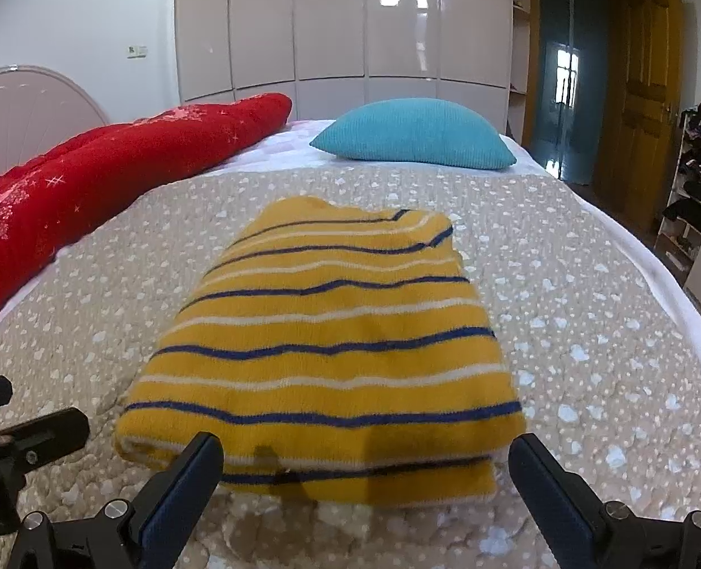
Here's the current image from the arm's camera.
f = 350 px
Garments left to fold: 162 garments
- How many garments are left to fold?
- There are 162 garments left to fold.
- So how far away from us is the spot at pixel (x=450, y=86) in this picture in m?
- ~1.730 meters
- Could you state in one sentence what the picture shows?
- The picture shows a folded striped knit item lying on a bed in front of a robotic gripper.
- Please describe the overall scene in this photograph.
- A folded yellow knit item with blue and pale stripes lies on a bed covered by a tan patterned quilt, with black gripper fingers visible at the lower edge. A teal pillow and a bundled red covering rest farther back on the bed. Glossy pale panels and an open wooden door can be seen in the background.
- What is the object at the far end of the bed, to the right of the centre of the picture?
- A teal pillow.
